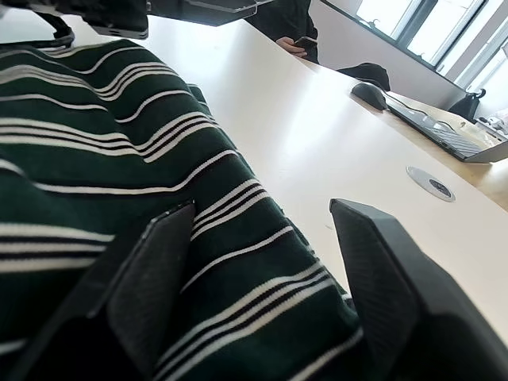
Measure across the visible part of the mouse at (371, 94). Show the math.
Physical span ~ 8.9 cm
Edge pixels: (356, 85), (386, 104)
Apparent span = sqrt((386 - 356)**2 + (104 - 85)**2) = 36 px
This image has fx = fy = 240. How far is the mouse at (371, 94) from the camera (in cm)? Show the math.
Distance from the camera = focal length * physical span / apparent span = 240 * 8.9 / 36 = 59.3 cm
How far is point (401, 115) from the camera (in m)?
0.593
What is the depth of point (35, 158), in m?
0.086
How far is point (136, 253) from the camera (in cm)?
6.2
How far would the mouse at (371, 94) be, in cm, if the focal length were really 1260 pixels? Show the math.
Distance from the camera = focal length * physical span / apparent span = 1260 * 8.9 / 36 = 311.5 cm
